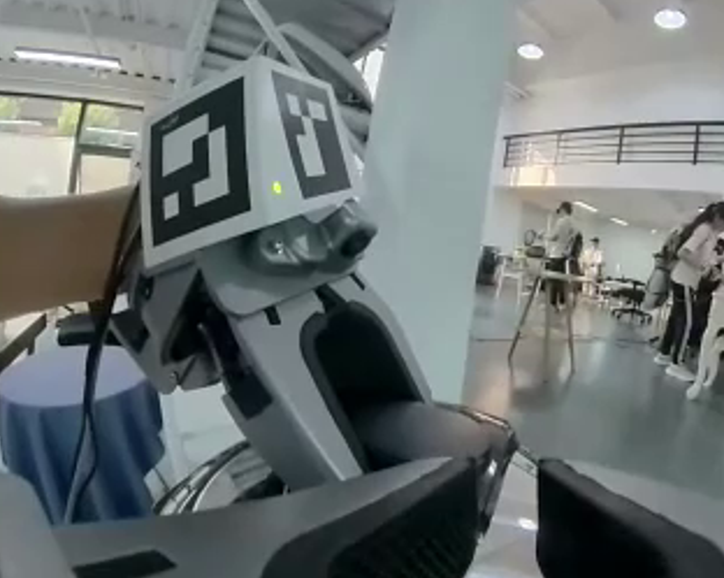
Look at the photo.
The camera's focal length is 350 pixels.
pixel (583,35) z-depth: 5.242 meters
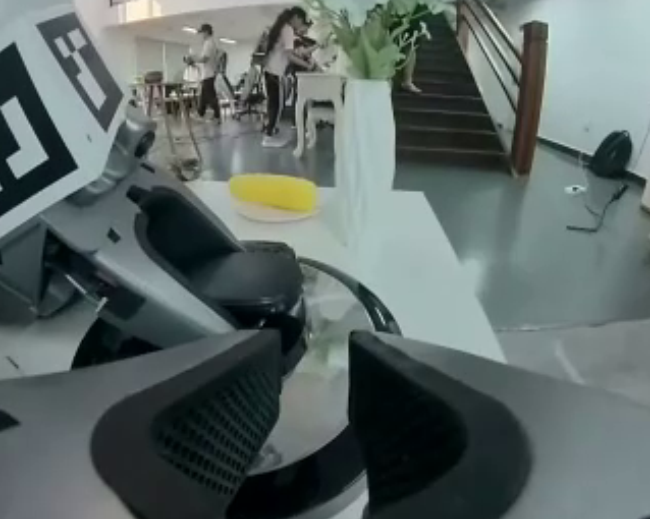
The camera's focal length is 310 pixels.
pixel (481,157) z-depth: 2.472 meters
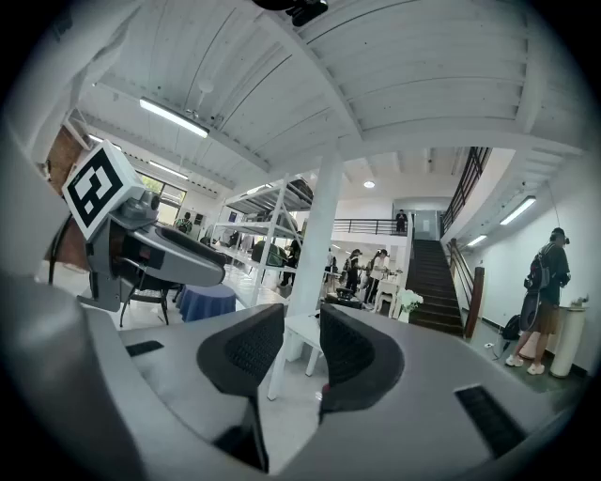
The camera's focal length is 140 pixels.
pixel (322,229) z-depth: 1.616 meters
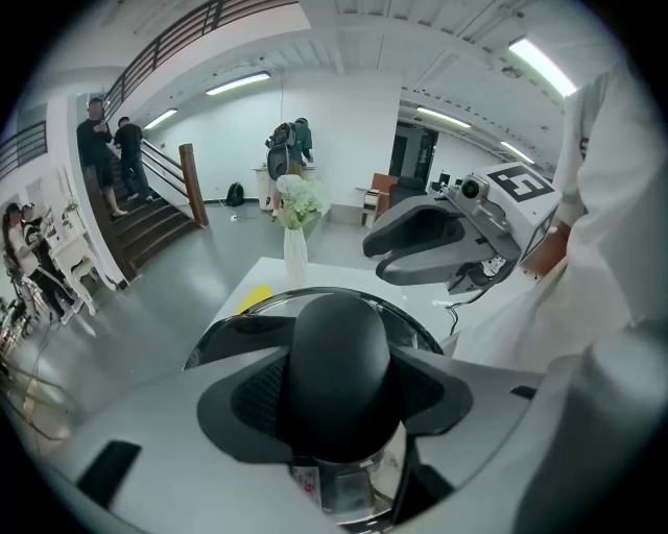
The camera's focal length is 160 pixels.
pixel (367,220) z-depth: 2.671 meters
